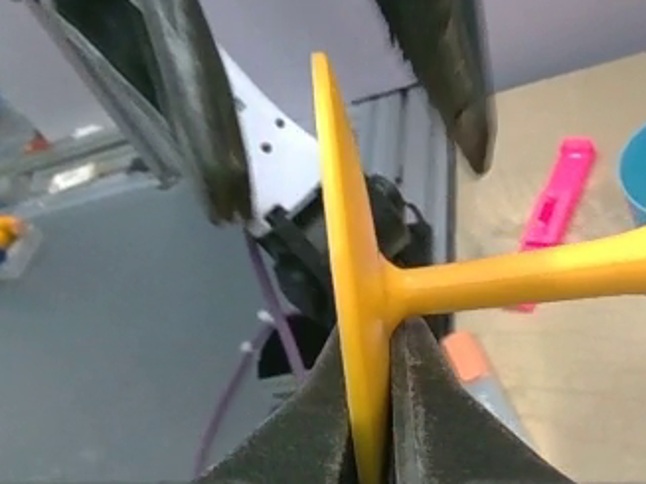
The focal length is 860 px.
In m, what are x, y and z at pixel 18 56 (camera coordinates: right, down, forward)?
(-0.361, -0.221, 1.052)

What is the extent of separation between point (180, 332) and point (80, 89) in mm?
476

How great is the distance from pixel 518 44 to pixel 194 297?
0.36 meters

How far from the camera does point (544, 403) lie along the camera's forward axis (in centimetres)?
53.3

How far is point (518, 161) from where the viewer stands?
69.9 centimetres

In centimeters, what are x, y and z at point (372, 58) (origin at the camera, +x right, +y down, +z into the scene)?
(4.8, -17.4, 81.3)

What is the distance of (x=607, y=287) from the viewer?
0.13 metres

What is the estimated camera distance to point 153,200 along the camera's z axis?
2.902 feet

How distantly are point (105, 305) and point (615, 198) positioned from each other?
45.7 cm

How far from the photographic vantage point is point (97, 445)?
2.215 ft

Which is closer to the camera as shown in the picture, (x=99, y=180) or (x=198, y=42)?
(x=198, y=42)

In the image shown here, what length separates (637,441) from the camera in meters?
0.49

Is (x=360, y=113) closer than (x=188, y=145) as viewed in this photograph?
No

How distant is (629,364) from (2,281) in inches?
25.23

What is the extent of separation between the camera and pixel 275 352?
0.66 metres

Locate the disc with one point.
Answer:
(344, 249)

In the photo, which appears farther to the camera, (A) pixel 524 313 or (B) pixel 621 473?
(A) pixel 524 313

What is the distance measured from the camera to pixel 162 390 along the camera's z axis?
2.248ft
